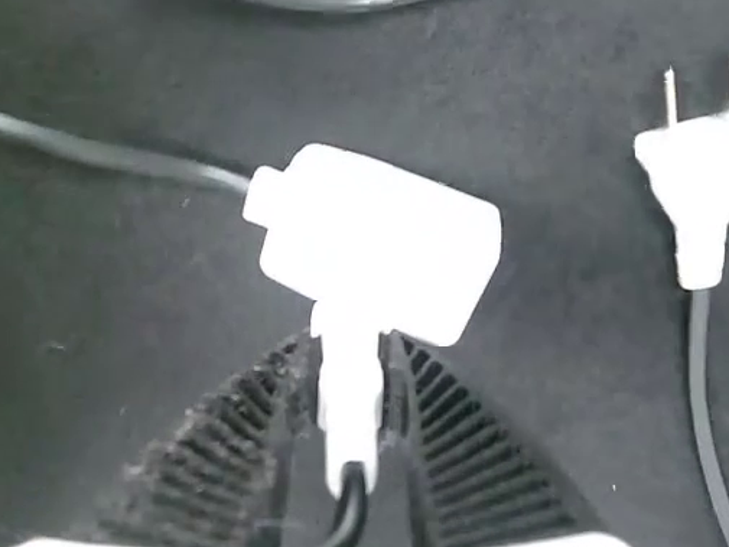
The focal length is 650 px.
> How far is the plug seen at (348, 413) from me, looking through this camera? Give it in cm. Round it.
12
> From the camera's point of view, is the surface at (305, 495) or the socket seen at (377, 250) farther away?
surface at (305, 495)
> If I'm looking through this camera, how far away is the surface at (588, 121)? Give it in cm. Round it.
15
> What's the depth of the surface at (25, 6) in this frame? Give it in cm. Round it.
15
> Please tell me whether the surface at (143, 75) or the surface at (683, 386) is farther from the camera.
surface at (683, 386)
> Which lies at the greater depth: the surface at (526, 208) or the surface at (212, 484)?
surface at (526, 208)
